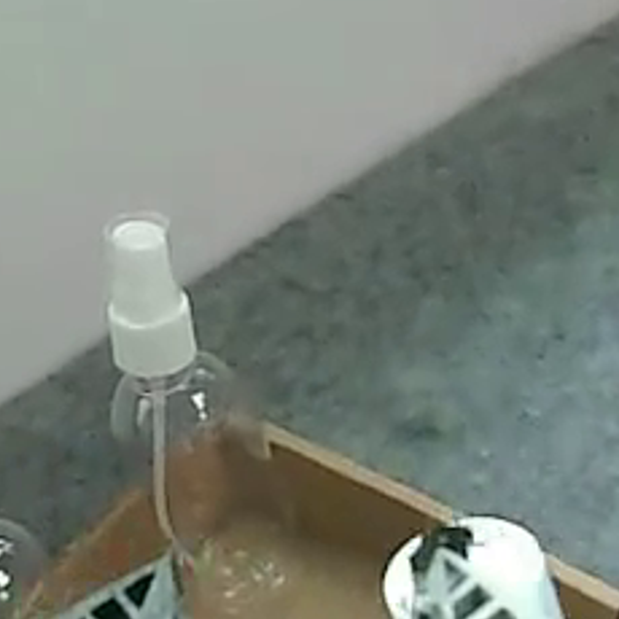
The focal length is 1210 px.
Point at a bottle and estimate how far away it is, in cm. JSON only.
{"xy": [189, 423], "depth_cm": 35.7}
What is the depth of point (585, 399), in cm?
43.3
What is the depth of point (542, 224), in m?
0.506
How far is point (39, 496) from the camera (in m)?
0.471
